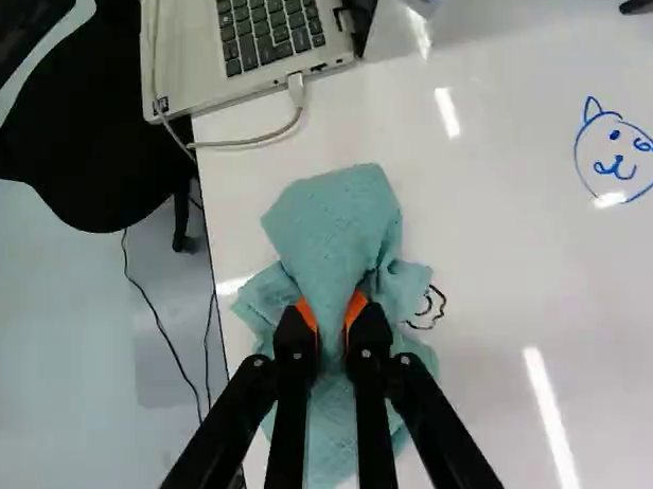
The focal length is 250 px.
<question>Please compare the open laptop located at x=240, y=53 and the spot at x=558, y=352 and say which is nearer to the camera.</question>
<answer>The spot at x=558, y=352.</answer>
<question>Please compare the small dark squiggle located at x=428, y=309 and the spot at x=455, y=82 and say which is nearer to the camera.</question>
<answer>The small dark squiggle located at x=428, y=309.</answer>
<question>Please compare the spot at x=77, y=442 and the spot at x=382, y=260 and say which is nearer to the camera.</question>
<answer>The spot at x=382, y=260.</answer>
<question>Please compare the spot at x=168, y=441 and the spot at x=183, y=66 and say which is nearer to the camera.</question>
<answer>The spot at x=183, y=66.</answer>
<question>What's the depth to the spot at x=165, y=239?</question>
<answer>113.6 cm.</answer>
